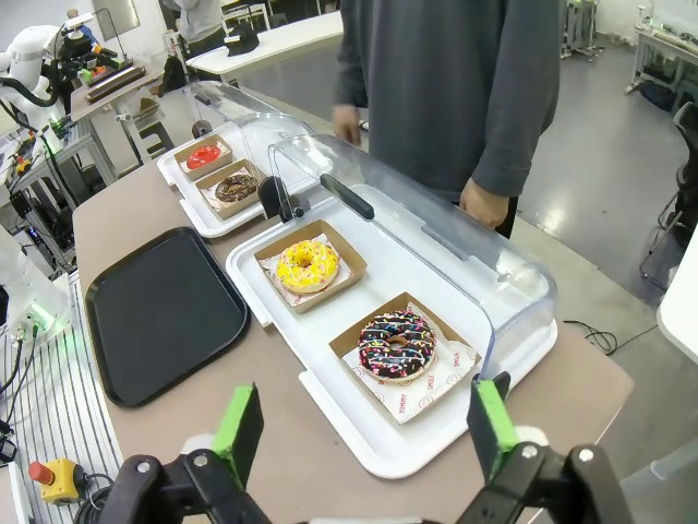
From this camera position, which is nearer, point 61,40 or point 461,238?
point 461,238

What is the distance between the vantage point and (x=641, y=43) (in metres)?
2.331

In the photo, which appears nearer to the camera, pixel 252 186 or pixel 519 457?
pixel 519 457

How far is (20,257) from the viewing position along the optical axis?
697 mm

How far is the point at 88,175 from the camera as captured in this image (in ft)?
7.826

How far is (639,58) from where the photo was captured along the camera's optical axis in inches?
98.36

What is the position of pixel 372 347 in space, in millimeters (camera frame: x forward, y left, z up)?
(465, -27, -93)

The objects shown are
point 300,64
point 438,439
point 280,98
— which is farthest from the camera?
point 300,64

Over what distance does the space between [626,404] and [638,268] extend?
0.715 m

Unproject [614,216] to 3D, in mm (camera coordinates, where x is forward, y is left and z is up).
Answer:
(1719, -1378, 276)

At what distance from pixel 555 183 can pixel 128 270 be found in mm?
2080

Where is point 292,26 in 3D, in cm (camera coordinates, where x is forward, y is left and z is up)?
(205.0, 34.3, 146.3)

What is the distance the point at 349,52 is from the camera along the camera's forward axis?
2.392 ft

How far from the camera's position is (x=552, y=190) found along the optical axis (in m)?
1.921

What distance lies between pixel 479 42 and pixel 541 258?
1352mm

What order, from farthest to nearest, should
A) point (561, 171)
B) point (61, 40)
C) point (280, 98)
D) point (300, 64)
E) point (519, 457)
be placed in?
point (300, 64) > point (280, 98) > point (561, 171) > point (61, 40) > point (519, 457)

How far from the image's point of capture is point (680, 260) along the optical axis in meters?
1.445

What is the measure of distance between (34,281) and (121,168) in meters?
2.547

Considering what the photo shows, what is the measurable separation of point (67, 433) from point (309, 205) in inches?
26.94

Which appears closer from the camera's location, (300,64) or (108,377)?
(108,377)

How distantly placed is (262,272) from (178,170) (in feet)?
1.646

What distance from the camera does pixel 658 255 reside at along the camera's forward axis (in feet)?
4.906

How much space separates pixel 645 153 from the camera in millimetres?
2060
